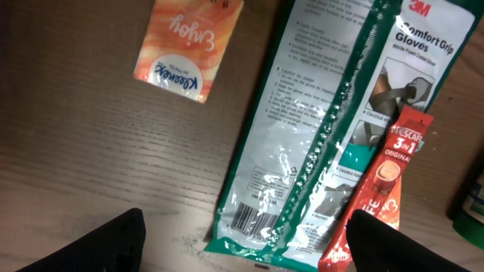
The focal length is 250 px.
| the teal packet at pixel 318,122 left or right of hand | right |
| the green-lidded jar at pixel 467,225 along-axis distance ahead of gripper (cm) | 11.9 |
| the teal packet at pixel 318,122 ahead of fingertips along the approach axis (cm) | 10.3 |
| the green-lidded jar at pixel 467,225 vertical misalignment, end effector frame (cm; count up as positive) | -12.5 |
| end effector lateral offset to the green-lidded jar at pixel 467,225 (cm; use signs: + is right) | 23.7 |
